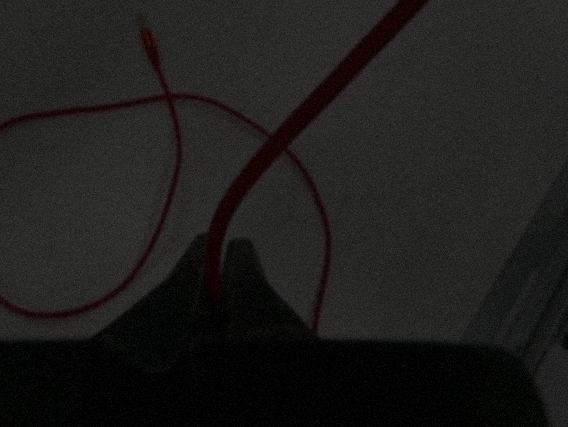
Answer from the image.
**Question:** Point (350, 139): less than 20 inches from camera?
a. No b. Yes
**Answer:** b. Yes

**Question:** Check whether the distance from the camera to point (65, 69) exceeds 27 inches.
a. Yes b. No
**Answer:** b. No

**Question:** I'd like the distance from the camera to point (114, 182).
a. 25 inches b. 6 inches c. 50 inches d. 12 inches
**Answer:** d. 12 inches

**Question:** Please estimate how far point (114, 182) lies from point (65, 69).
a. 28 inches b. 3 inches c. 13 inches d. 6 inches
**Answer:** b. 3 inches

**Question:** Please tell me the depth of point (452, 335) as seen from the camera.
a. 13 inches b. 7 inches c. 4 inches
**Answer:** a. 13 inches

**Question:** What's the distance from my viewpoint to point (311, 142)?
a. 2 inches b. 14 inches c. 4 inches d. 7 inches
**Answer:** b. 14 inches

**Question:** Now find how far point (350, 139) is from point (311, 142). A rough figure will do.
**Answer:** 1 inch.

